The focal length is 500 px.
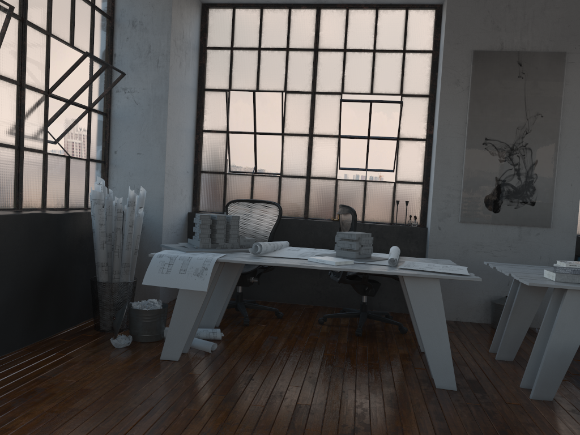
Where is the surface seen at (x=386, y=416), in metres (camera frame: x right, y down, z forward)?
(0.50, 0.96, 2.60)

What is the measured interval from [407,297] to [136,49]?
3.35 m

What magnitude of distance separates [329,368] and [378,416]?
2.42 ft

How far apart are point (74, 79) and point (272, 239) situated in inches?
84.5

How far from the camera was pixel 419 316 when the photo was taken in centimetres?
306

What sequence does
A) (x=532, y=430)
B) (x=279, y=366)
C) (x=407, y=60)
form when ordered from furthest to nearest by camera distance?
(x=407, y=60)
(x=279, y=366)
(x=532, y=430)

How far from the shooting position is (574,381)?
334 centimetres

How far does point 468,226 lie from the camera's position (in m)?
4.90

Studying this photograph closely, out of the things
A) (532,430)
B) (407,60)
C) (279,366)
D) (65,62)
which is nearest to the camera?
(532,430)

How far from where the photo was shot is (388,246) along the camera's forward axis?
518 cm

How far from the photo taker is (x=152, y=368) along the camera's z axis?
3.12 metres

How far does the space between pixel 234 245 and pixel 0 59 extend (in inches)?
79.3

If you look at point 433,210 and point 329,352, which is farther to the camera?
point 433,210

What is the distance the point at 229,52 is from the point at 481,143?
9.21 feet

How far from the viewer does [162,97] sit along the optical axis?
4.72 meters

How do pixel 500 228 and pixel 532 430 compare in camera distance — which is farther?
pixel 500 228

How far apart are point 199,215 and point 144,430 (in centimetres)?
165

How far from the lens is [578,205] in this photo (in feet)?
15.6

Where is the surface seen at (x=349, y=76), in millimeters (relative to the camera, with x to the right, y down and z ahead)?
(631, -1639, 5299)

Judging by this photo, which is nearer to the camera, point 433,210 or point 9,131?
point 9,131

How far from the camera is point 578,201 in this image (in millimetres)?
4748

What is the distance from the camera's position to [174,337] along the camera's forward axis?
3270 millimetres

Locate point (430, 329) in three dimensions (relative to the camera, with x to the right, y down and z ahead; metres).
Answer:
(0.85, 0.60, 3.05)
